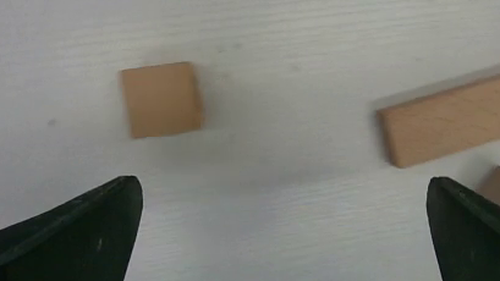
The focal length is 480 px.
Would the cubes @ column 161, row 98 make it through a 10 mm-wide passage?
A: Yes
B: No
B

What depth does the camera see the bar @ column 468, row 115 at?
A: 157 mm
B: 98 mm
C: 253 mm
C

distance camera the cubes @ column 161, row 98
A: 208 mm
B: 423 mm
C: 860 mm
A

